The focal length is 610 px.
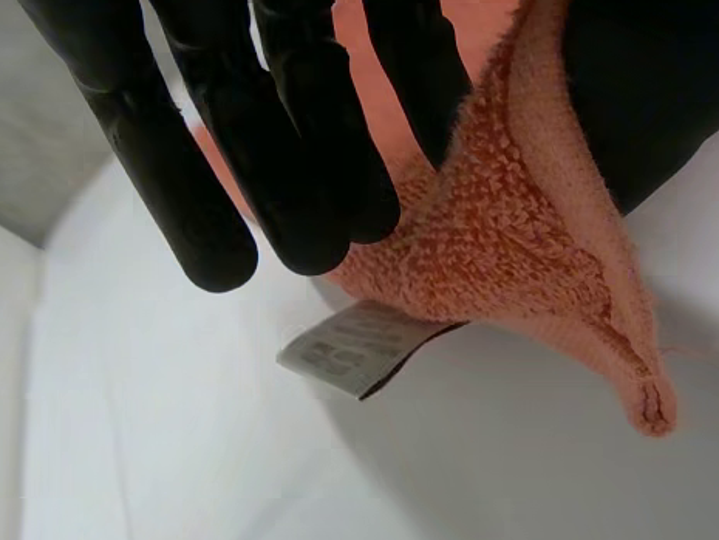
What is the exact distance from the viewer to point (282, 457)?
0.204m

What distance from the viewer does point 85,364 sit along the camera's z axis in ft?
1.206

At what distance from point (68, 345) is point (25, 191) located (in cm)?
29.6

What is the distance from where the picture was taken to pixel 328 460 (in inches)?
7.48

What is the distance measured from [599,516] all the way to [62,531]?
25.1cm

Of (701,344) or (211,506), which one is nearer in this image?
(701,344)

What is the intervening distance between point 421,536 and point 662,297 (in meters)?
0.086

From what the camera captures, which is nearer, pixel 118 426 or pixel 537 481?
pixel 537 481

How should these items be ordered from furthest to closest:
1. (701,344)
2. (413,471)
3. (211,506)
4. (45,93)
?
(45,93)
(211,506)
(413,471)
(701,344)

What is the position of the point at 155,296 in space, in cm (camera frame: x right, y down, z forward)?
(-11.8, 1.5, 35.5)

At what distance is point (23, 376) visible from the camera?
16.92 inches

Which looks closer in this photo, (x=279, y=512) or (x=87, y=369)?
(x=279, y=512)

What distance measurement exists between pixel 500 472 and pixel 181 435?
15.1 centimetres

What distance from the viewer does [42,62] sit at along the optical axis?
590 mm

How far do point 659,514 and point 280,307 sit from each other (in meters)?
0.168

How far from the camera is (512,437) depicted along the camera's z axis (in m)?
0.153

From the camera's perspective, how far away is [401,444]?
0.573 ft

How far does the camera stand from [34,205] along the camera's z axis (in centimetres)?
63.9

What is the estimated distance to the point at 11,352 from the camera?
44.8cm

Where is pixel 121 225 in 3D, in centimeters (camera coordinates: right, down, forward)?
(-18.8, -3.5, 48.7)

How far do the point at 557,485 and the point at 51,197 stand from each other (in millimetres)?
635

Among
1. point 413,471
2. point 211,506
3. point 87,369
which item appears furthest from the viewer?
point 87,369

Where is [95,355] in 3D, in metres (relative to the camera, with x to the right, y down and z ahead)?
(-0.158, 0.051, 0.367)
